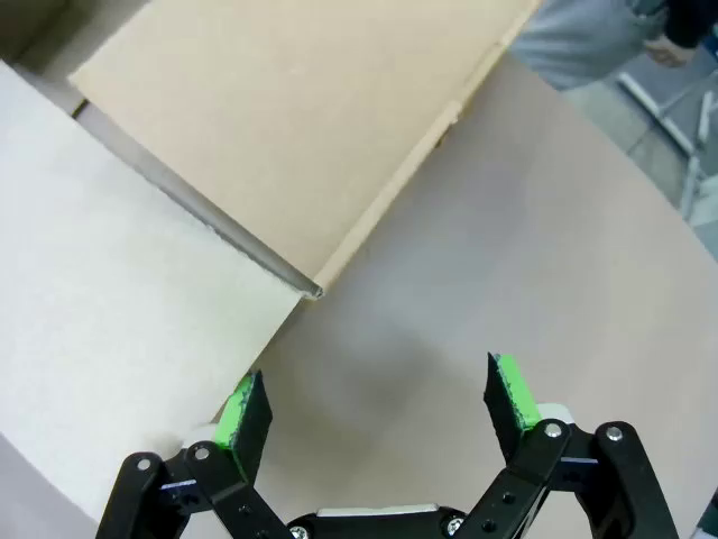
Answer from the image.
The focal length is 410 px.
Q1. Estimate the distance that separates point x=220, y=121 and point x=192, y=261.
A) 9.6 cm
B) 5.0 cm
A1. B

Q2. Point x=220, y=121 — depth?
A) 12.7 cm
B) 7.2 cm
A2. A

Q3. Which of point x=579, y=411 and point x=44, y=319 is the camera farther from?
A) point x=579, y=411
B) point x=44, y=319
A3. A

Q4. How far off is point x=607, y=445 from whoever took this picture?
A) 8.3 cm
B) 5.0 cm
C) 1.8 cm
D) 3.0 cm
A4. A

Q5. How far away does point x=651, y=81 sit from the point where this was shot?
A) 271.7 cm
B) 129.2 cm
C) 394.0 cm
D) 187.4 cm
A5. B

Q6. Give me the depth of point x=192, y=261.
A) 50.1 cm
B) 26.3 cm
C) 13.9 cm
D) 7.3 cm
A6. C

